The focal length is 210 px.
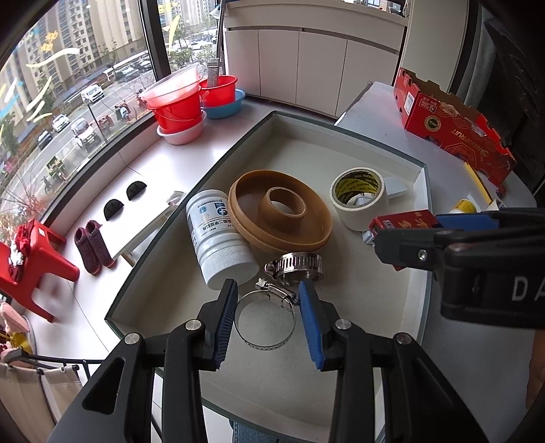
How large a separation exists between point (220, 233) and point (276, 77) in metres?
1.430

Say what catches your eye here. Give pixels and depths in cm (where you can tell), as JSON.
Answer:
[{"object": "white bottle", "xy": [218, 235], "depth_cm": 13.5}, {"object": "hose clamp", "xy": [265, 320], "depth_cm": 13.5}, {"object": "brown ring", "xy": [279, 215]}, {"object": "tray", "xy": [421, 204]}]

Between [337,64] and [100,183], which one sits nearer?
[337,64]

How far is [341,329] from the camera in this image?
0.074 meters

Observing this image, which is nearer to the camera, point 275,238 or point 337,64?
point 275,238

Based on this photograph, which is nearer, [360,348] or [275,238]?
[360,348]

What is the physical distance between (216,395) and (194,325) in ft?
0.242

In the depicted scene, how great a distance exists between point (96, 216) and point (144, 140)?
1.901 feet

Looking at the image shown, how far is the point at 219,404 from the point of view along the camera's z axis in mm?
92

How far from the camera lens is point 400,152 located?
0.200m

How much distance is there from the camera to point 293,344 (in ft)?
0.438

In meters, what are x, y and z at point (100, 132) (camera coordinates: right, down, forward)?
(-1.038, -0.627, 0.880)

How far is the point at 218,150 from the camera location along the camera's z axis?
1088mm

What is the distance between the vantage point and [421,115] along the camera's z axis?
9.95 inches

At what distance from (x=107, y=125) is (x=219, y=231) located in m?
1.410

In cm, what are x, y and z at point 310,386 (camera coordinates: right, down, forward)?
(3.0, 11.0, 11.7)

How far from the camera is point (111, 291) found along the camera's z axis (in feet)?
2.212

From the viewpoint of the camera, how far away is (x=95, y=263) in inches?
27.54
